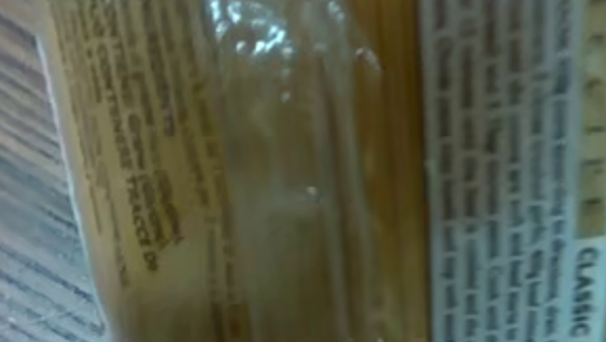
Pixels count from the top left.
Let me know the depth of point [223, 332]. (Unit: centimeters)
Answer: 8.1
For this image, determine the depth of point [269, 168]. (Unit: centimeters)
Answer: 7.3
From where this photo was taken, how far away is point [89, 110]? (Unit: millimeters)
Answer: 80
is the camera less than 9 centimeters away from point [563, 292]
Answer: yes
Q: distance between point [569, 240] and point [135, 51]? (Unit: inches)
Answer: 1.9
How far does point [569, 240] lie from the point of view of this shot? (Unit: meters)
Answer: 0.068
